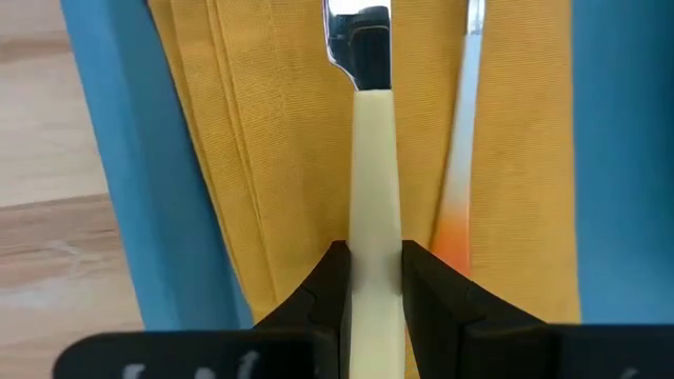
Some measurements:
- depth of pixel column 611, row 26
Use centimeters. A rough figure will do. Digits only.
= 11
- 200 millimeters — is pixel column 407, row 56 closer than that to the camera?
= Yes
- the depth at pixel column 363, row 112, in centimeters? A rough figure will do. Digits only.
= 10
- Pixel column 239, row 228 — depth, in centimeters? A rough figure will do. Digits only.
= 11
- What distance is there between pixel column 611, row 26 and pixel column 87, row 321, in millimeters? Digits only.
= 205
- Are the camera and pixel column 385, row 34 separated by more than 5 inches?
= No
